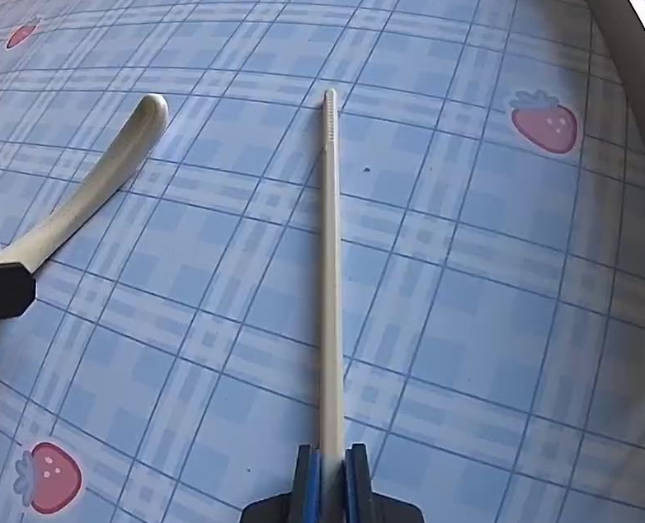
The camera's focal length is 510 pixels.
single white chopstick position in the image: x=330, y=310
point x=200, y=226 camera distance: 171 mm
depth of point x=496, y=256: 147 mm
